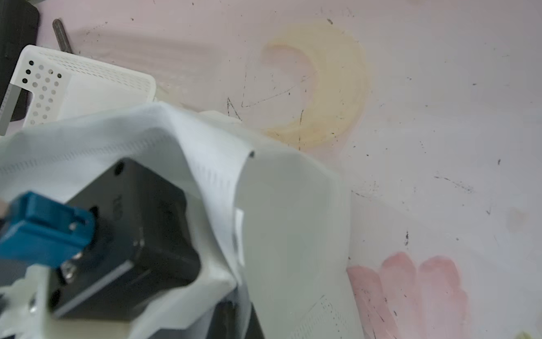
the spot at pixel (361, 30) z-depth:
0.338 m
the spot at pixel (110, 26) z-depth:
0.449 m
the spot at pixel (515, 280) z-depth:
0.278 m
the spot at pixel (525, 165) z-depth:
0.286 m
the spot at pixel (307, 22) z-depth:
0.357 m
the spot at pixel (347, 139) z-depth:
0.327 m
